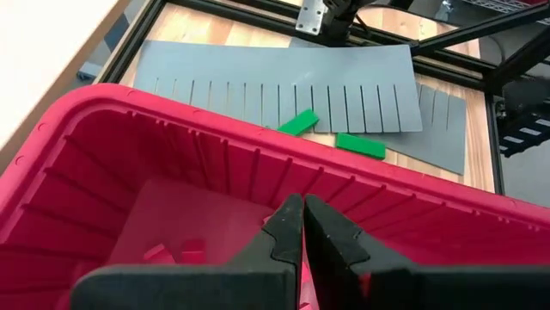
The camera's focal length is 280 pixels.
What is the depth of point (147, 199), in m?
0.42
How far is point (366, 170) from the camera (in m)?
0.27
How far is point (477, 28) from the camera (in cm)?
49.8
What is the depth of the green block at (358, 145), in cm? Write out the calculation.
True size ≈ 9.2 cm
Endpoints: (336, 139), (385, 152)
Apparent size = √((385 − 336)² + (152 − 139)²) = 51 px
Depth = focal length × true size / apparent size = 280 × 9.2 / 51 = 50.5 cm
